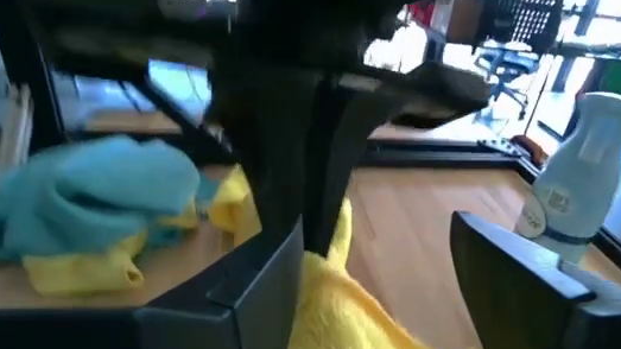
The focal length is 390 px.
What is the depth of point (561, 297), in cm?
6.1
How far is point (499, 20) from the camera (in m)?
2.23
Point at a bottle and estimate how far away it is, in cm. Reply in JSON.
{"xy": [566, 207], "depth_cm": 30.2}
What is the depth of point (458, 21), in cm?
222.6
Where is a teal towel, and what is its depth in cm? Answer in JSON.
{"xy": [92, 191], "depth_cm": 33.0}
